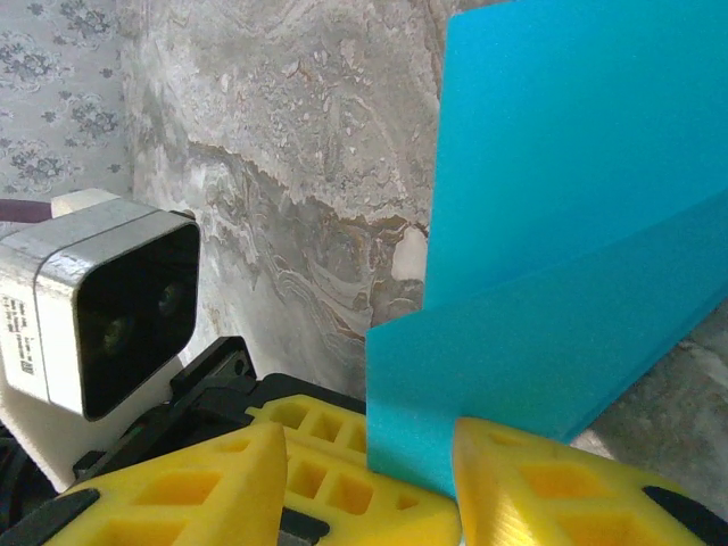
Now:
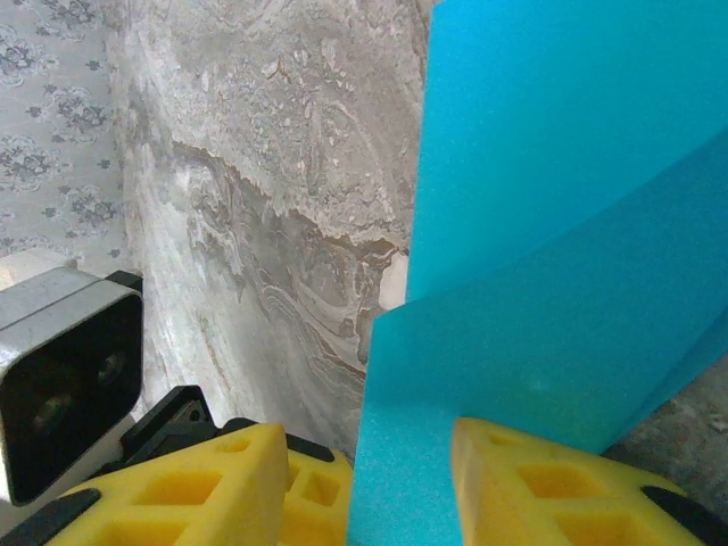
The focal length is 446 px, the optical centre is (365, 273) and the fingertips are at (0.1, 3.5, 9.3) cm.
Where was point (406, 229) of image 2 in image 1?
[418, 205]
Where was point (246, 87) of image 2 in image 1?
[266, 86]
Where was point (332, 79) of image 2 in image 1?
[350, 75]
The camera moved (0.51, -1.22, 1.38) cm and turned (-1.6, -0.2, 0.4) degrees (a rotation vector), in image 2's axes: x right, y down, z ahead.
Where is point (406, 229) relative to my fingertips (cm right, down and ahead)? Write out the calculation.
Same point in image 1: (418, 205)
Lens distortion: small
Without the rotation = (418, 205) rotated by (1.6, 0.2, -0.4) degrees = (419, 192)
Parallax in y = 192 - 229 = -37 px
Pixels from centre = 192 - 273 = -81 px
Depth = (focal length * move down - pixels from centre * move ahead) / parallax = (446 * (-1.22) - (-81) * 1.38) / (-37) = (-544.12 - (-111.78)) / (-37) = -432.34 / (-37) = 11.7 cm
Right of the camera = (x - centre x) * depth / focal length = (406 - 365) * 11.7 / 446 = 1.1 cm
Down from the camera = (y - centre y) * depth / focal length = (229 - 273) * 11.7 / 446 = -1.2 cm
From the fingertips = (right, down, depth) - fingertips = (1.1, -1.2, 11.7) - (0.1, 3.5, 9.3) = (1.0, -4.7, 2.4) cm
Between the fingers? no
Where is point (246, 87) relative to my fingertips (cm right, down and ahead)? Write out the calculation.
Same point in image 1: (266, 86)
Lens distortion: small
Without the rotation = (266, 86) rotated by (1.6, 0.2, -0.4) degrees = (265, 72)
Parallax in x = 265 - 246 = 19 px
Pixels from centre = 265 - 365 = -100 px
Depth = (focal length * move right - pixels from centre * move ahead) / parallax = (446 * 0.51 - (-100) * 1.38) / 19 = (227.46 - (-138)) / 19 = 365.46 / 19 = 19.2 cm
Right of the camera = (x - centre x) * depth / focal length = (246 - 365) * 19.2 / 446 = -5.1 cm
Down from the camera = (y - centre y) * depth / focal length = (87 - 273) * 19.2 / 446 = -8.0 cm
From the fingertips = (right, down, depth) - fingertips = (-5.1, -8.0, 19.2) - (0.1, 3.5, 9.3) = (-5.2, -11.5, 9.9) cm
Between the fingers? no
